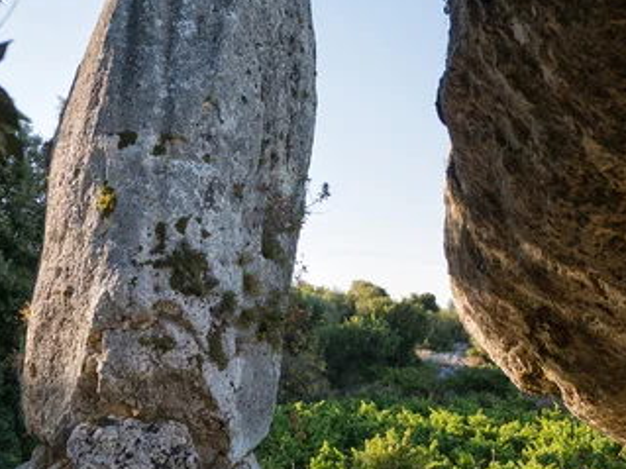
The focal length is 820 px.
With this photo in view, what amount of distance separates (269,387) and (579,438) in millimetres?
14681

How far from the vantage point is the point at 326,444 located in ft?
70.3

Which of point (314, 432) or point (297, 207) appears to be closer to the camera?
point (297, 207)

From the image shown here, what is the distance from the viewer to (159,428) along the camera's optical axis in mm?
9530

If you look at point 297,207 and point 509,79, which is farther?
point 297,207

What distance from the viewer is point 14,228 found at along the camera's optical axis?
680 inches

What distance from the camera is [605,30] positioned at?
2.50m

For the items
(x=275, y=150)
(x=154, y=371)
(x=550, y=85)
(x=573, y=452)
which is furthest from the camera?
(x=573, y=452)

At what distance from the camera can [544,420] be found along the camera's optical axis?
25200mm

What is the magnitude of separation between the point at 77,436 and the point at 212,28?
5524mm

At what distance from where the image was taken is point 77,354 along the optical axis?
387 inches

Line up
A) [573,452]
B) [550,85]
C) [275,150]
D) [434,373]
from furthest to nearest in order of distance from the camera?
1. [434,373]
2. [573,452]
3. [275,150]
4. [550,85]

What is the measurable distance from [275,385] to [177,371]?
200 cm

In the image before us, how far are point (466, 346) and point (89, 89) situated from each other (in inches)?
1655

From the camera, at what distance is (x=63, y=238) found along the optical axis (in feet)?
34.8

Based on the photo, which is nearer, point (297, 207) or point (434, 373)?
point (297, 207)

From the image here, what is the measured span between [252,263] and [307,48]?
373 cm

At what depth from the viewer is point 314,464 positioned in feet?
69.3

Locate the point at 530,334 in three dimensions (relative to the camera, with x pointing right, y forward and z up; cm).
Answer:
(106, 411, -49)

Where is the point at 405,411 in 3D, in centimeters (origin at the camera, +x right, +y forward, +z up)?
(291, 2663, -564)

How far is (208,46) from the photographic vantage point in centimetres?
1084

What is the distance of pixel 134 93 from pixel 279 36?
2602 mm

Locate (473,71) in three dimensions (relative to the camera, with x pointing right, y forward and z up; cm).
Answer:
(62, 321, 63)
